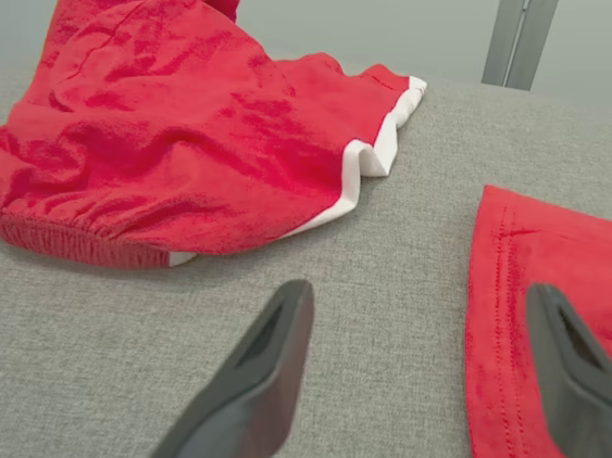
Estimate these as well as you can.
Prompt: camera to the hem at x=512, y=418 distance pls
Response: 6.7 in

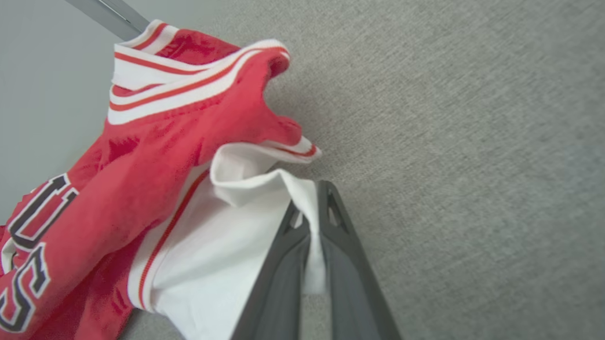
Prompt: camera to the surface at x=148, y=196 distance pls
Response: 4.8 in

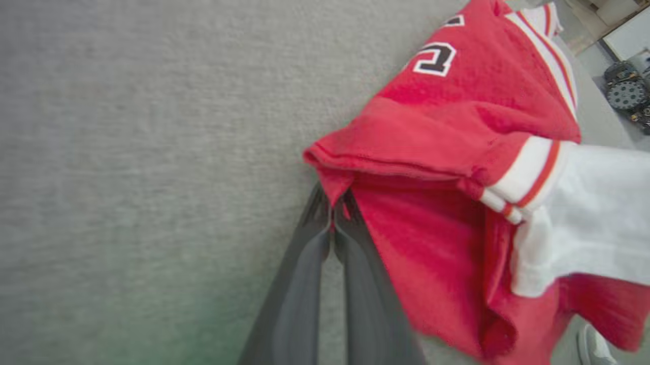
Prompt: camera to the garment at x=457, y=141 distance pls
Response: 4.1 in

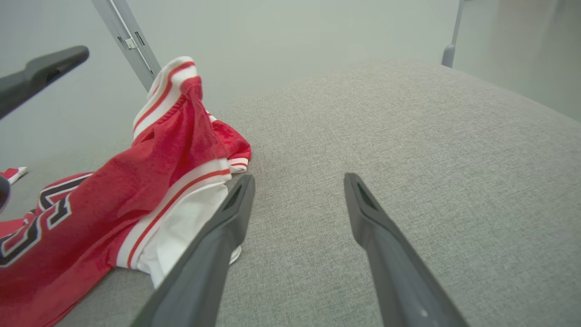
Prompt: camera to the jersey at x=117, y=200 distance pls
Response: 6.5 in

